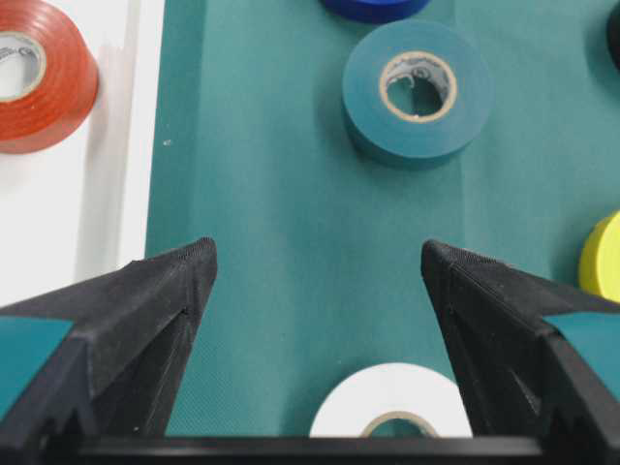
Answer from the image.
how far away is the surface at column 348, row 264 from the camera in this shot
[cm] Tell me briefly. It's roughly 28.9 centimetres from the lens.
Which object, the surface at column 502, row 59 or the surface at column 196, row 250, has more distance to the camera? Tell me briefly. The more distant is the surface at column 502, row 59.
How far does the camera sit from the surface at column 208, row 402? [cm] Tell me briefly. The depth is 27.1 centimetres.
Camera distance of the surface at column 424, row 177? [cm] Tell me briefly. Estimated at 30.1 centimetres.
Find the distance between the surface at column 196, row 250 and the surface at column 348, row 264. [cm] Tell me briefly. Around 14.8 centimetres, point to point.
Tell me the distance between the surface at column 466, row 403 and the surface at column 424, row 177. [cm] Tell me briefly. Estimated: 18.2 centimetres.
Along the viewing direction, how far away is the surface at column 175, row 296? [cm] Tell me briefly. 13.6 centimetres.
